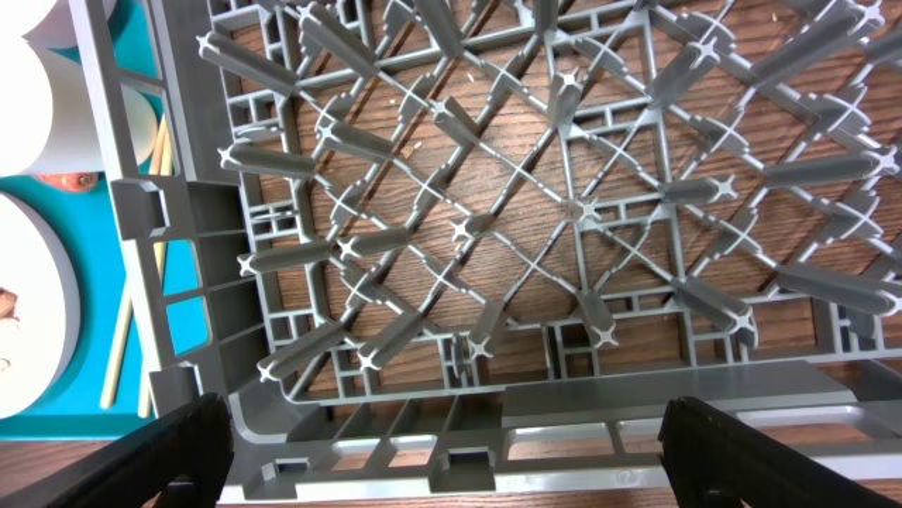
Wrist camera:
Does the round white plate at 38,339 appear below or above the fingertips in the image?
Above

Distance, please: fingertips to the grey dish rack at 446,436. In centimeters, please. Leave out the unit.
15.8

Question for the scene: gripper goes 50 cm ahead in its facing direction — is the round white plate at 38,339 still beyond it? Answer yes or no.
No

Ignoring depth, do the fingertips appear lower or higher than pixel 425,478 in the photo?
Higher

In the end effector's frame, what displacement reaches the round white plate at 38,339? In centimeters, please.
left by 32.1, down by 13.8, forward by 22.0

